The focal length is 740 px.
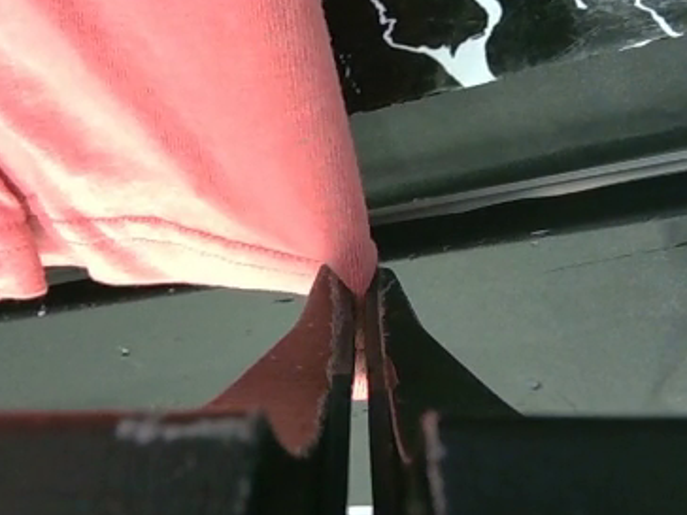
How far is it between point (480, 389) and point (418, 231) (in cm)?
10.0

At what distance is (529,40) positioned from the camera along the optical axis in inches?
5.48

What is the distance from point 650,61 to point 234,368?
154 millimetres

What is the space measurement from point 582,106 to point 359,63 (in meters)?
0.05

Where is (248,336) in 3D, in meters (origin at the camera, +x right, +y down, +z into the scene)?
(-0.028, 0.023, 0.223)

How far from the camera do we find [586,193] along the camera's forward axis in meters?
0.17

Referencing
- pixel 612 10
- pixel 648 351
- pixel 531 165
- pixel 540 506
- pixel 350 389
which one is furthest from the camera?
pixel 648 351

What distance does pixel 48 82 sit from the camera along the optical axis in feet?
0.52

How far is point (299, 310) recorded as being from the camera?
0.688ft

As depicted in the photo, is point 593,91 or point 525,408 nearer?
point 593,91

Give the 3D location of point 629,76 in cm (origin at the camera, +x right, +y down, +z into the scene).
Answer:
(5.8, -3.6, 14.4)

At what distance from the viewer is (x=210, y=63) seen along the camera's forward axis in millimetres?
140

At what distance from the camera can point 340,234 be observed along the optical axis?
148 millimetres

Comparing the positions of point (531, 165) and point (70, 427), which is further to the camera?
point (531, 165)

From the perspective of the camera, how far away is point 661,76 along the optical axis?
0.14 metres

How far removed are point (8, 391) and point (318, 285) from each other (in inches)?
7.48

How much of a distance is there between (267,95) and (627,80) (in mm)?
72

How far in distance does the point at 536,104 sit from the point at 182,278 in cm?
9.8

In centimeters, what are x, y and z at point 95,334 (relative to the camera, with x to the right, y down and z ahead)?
(-7.9, 2.4, 24.1)

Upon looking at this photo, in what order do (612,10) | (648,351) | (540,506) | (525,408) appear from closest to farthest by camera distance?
1. (540,506)
2. (612,10)
3. (648,351)
4. (525,408)

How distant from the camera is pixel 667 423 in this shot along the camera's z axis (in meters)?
0.04

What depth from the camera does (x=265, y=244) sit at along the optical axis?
0.17 meters
